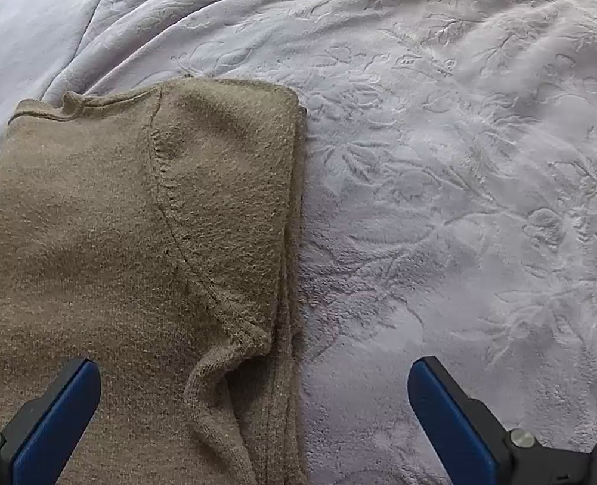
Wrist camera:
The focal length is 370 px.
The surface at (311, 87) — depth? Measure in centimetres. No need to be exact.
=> It's 26 centimetres away.
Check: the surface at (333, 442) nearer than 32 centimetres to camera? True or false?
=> true
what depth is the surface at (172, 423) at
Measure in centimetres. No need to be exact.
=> Looks like 13 centimetres.
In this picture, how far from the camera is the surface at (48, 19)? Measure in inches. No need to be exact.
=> The depth is 13 inches.
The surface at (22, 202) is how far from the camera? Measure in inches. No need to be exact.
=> Roughly 7 inches from the viewpoint.
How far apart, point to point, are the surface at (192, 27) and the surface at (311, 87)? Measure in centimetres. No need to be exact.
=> About 15 centimetres, straight-line.
